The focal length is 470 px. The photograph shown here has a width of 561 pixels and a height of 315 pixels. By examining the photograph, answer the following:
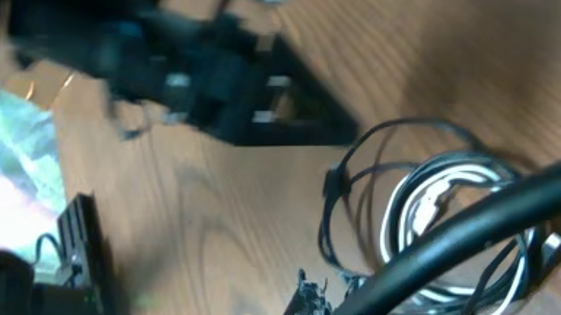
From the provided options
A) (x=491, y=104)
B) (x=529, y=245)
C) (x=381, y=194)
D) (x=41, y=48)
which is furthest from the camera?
(x=381, y=194)

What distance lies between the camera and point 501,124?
34.9cm

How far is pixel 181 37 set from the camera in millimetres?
272

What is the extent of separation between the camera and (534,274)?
0.294m

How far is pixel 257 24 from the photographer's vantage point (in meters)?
0.620

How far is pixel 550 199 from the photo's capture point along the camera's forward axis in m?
0.063

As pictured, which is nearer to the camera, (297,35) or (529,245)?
(529,245)

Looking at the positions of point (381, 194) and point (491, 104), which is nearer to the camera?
point (491, 104)

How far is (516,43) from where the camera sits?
1.192ft

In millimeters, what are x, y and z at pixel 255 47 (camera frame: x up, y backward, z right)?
(60, -261, -13)

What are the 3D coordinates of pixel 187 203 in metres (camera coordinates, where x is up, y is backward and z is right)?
(-0.055, -0.581, -0.110)

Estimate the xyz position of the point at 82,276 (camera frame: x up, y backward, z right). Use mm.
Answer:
(-150, -623, -248)

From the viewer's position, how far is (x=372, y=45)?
46.9 cm

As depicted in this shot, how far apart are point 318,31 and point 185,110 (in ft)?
1.014

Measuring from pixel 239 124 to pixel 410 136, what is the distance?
0.197 m

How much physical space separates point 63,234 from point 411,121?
1.788 ft

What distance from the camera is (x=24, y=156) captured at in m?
1.079

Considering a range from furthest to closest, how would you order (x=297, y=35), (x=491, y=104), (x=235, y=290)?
(x=297, y=35), (x=235, y=290), (x=491, y=104)

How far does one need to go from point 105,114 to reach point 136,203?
234 mm

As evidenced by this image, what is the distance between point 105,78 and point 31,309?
369 millimetres

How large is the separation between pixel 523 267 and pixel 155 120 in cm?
54.5

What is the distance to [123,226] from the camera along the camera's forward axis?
0.658 meters
